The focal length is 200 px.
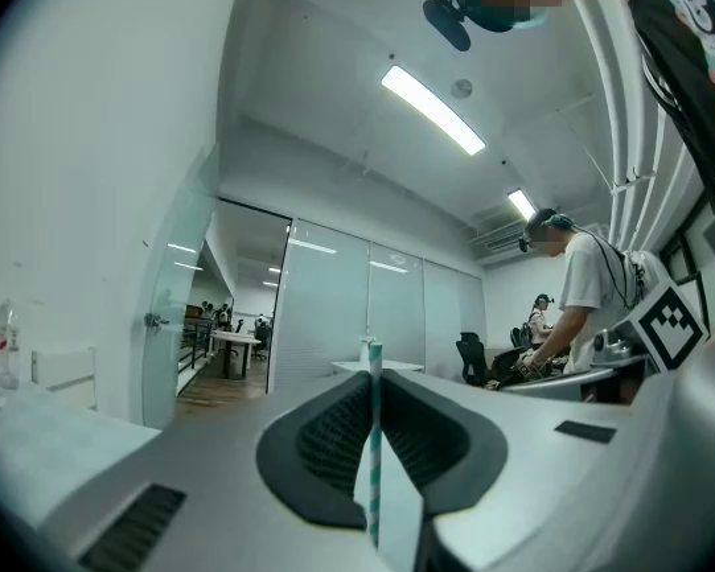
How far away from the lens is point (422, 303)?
10.217ft

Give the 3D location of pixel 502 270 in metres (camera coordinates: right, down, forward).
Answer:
(3.585, -0.344, 4.202)

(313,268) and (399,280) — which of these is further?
(399,280)

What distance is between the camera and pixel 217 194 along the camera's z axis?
1.72m

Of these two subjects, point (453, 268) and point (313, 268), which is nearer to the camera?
point (313, 268)

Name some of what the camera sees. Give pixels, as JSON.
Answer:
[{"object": "green-and-white striped straw", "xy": [376, 420]}]

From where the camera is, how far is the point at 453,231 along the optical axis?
4.08 metres

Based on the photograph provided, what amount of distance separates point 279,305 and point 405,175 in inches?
99.67

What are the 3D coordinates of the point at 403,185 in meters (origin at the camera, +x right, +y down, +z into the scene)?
(0.736, -1.629, 2.932)

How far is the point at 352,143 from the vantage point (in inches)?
87.82

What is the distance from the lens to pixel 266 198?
2.08 meters

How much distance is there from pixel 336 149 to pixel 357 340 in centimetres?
250.5

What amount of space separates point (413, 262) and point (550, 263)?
334.8 centimetres

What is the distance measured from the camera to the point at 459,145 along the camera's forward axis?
2.05m

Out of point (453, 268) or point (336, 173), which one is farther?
point (453, 268)

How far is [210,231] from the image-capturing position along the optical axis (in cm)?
238.9

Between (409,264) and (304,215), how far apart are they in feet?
5.73

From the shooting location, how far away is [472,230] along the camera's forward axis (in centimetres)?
422.5
